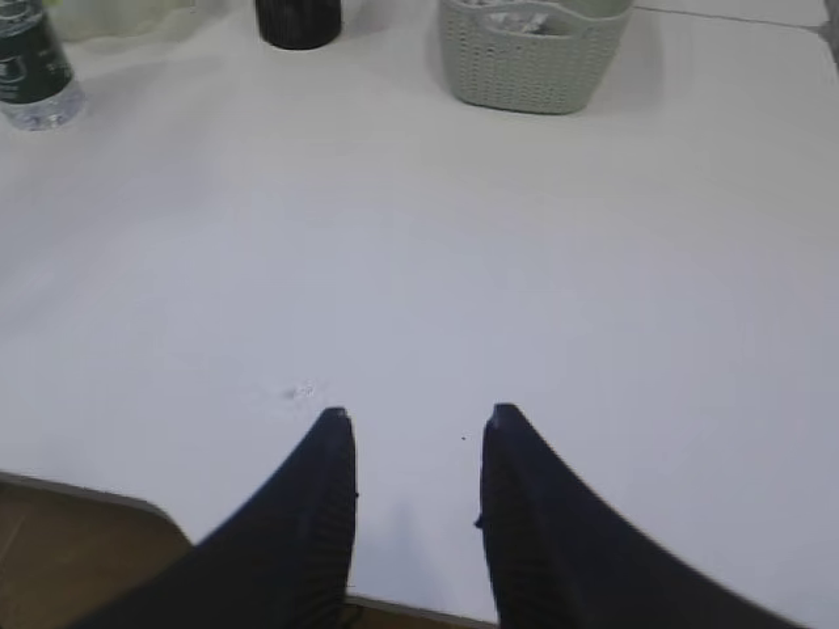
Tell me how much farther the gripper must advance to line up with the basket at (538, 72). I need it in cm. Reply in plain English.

Depth-wise, along the approach, the basket at (538, 72) lies in front of the fingers by 42.3 centimeters.

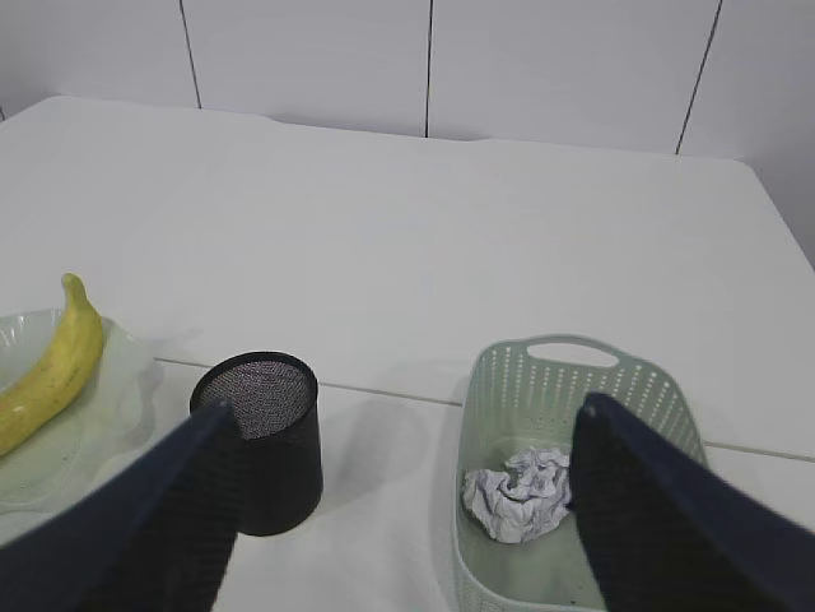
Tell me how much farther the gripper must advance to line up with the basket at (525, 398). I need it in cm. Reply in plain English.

Depth-wise, along the approach, the basket at (525, 398) lies in front of the fingers by 32.1 centimeters.

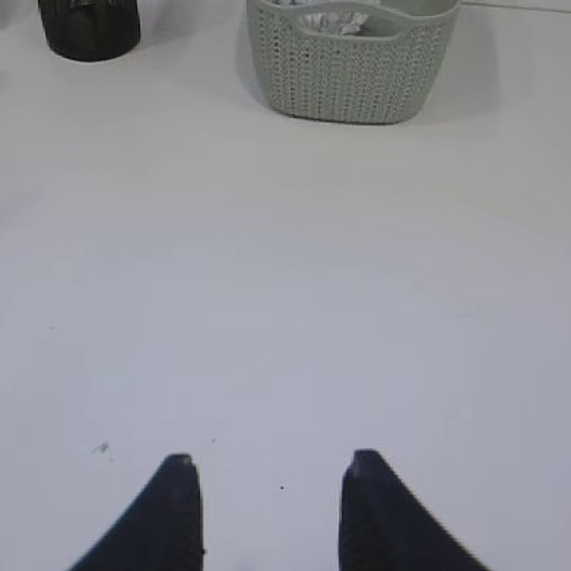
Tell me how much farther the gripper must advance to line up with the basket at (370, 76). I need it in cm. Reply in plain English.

Depth-wise, along the approach, the basket at (370, 76) lies in front of the fingers by 42.7 centimeters.

